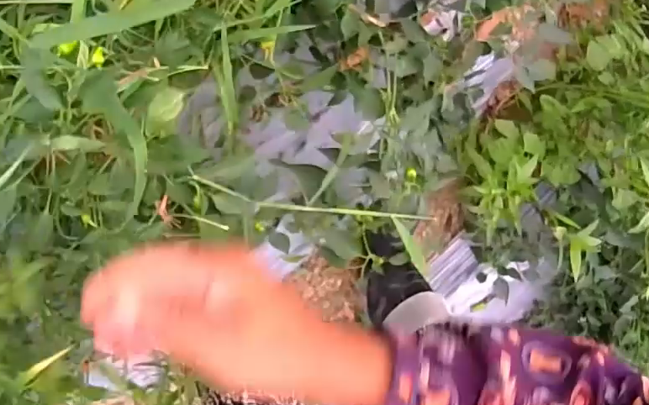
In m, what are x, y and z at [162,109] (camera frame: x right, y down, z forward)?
(-0.148, -0.089, 0.460)

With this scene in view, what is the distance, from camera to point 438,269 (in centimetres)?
104.7

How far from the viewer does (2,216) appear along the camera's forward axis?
15.80 inches

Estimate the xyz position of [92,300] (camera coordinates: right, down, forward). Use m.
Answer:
(-0.122, 0.050, 0.250)

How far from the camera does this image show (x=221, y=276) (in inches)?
9.57

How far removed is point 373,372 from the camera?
26.4cm

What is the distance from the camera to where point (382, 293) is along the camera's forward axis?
2.985 ft

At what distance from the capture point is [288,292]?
0.804 ft

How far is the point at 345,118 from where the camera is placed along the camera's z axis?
2.614 ft

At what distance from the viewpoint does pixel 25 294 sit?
1.525 feet

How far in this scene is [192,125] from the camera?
0.771 metres
